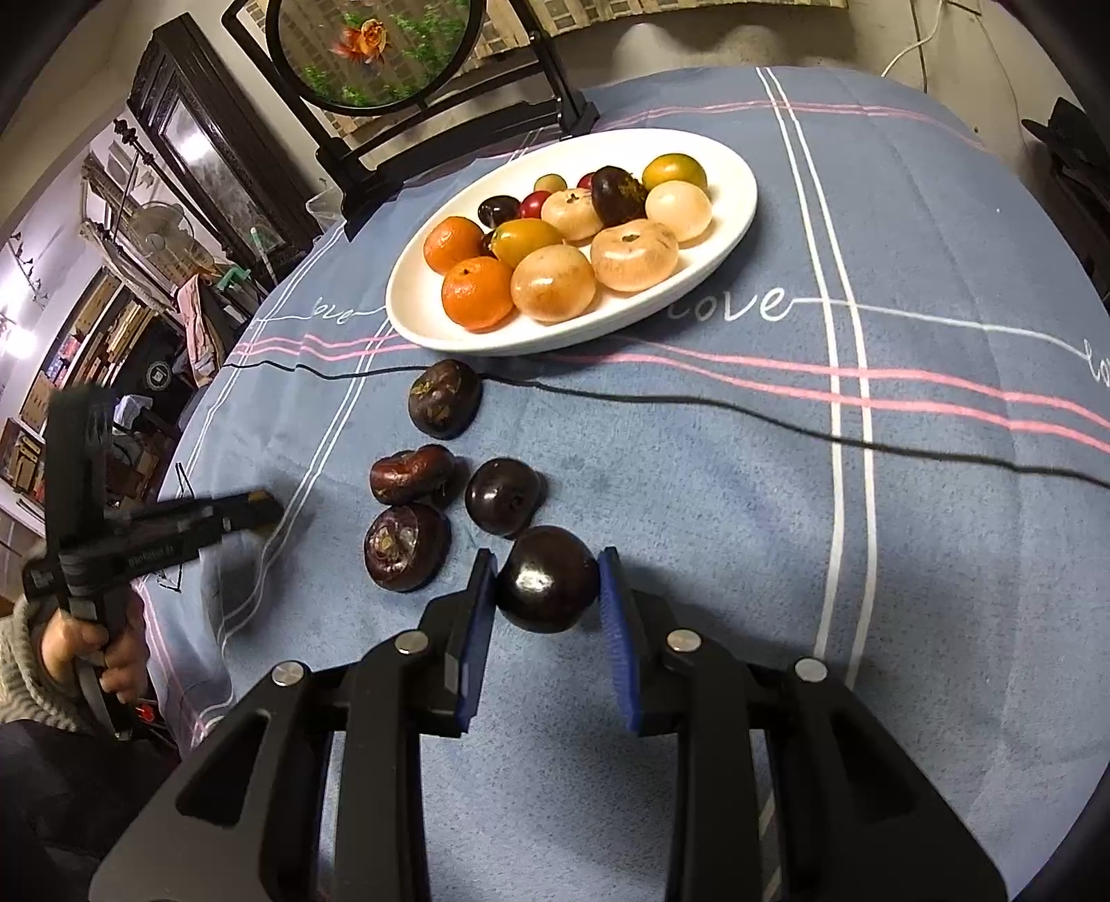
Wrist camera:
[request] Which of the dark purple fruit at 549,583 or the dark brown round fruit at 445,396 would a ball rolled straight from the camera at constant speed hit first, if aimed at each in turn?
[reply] the dark purple fruit
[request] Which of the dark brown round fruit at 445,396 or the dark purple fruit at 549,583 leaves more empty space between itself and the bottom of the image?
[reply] the dark brown round fruit
